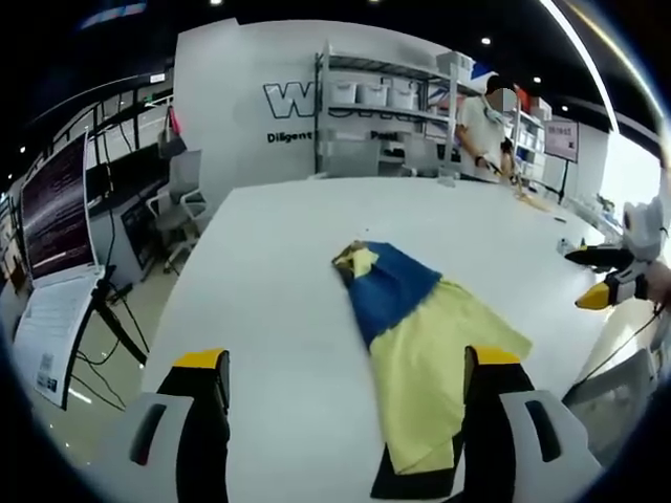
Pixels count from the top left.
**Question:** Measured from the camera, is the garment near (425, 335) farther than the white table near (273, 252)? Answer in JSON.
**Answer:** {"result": false}

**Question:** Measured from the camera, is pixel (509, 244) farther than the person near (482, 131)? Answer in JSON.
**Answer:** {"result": false}

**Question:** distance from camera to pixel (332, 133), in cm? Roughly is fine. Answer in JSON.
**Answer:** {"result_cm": 212}

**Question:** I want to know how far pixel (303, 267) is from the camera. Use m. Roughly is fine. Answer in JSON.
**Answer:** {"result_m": 0.45}

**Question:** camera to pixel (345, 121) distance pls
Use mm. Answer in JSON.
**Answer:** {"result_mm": 2397}

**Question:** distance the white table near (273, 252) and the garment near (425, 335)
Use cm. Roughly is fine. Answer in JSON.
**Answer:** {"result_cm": 37}

